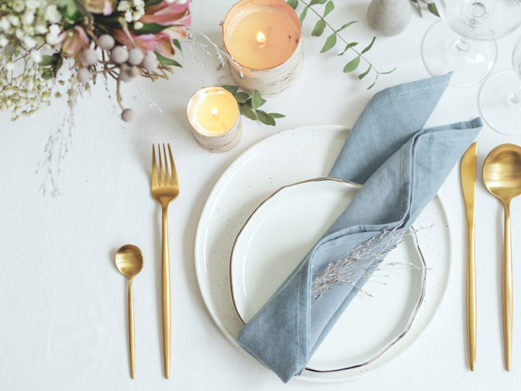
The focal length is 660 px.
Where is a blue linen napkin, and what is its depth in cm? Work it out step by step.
Pixel: (371, 211)
Opposite edges: (267, 364), (449, 72)
Apparent size = sqrt((449 - 267)**2 + (364 - 72)**2) = 344 px
Real size ~ 30.2 cm
Depth = focal length * real size / apparent size = 660 * 30.2 / 344 = 57.9 cm
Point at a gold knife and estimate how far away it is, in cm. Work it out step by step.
Pixel: (470, 241)
Opposite edges: (468, 147), (472, 368)
Apparent size = sqrt((472 - 468)**2 + (368 - 147)**2) = 221 px
Real size ~ 20.5 cm
Depth = focal length * real size / apparent size = 660 * 20.5 / 221 = 61.2 cm
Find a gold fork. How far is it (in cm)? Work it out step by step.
Pixel: (165, 197)
Opposite edges: (163, 143), (167, 376)
Apparent size = sqrt((167 - 163)**2 + (376 - 143)**2) = 233 px
Real size ~ 21.7 cm
Depth = focal length * real size / apparent size = 660 * 21.7 / 233 = 61.5 cm
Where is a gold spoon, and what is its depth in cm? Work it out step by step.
Pixel: (503, 189)
Opposite edges: (507, 143), (507, 368)
Apparent size = 368 - 143 = 225 px
Real size ~ 21.0 cm
Depth = focal length * real size / apparent size = 660 * 21.0 / 225 = 61.6 cm
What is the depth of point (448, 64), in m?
0.644
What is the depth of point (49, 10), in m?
0.423
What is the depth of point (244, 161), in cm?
61.4
